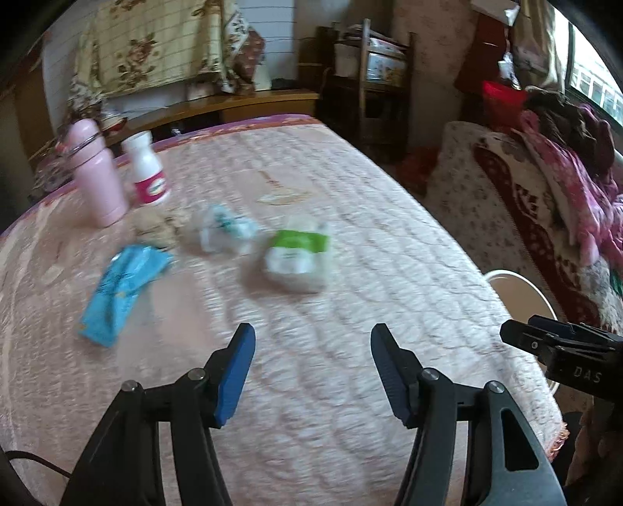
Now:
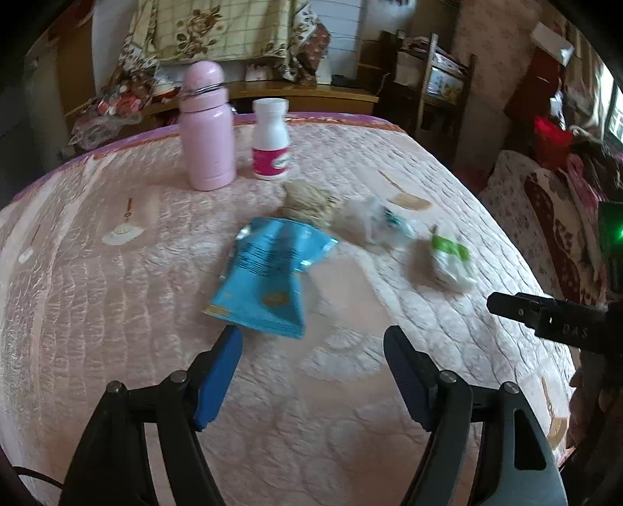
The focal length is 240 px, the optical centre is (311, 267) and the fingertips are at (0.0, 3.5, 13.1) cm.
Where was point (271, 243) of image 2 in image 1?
[120, 268]
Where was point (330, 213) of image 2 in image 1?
[170, 231]
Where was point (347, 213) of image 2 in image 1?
[193, 226]
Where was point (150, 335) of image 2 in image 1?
[59, 350]
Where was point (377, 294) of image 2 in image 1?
[200, 305]
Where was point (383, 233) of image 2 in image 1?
[222, 239]
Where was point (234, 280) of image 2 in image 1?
[93, 304]
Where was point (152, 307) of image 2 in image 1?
[61, 329]
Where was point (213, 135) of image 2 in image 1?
[98, 179]
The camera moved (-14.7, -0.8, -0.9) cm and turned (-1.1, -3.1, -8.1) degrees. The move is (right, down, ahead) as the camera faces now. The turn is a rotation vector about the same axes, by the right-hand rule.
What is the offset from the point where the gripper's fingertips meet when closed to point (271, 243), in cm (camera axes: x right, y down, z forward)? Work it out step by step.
In image 1: (120, 268)
Lens distortion: too large to triangulate
Depth ≈ 20.4 cm
Right of the camera = (x - centre x) · depth / focal length = (271 - 311) · 20.4 / 240 = -3.4 cm
Down from the camera = (y - centre y) · depth / focal length = (243 - 267) · 20.4 / 240 = -2.0 cm
From the fingertips = (right, down, depth) - fingertips = (-3.4, -2.0, 20.4) - (0.0, 3.5, 13.1) = (-3.4, -5.5, 7.3) cm
Between the fingers? no
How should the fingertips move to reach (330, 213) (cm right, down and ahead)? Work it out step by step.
In image 1: (170, 231)
Lens distortion: too large to triangulate
Depth ≈ 23.2 cm
Right of the camera = (x - centre x) · depth / focal length = (330 - 311) · 23.2 / 240 = 1.8 cm
Down from the camera = (y - centre y) · depth / focal length = (213 - 267) · 23.2 / 240 = -5.2 cm
From the fingertips = (right, down, depth) - fingertips = (1.8, -5.2, 23.2) - (0.0, 3.5, 13.1) = (1.8, -8.7, 10.1) cm
Between the fingers? no
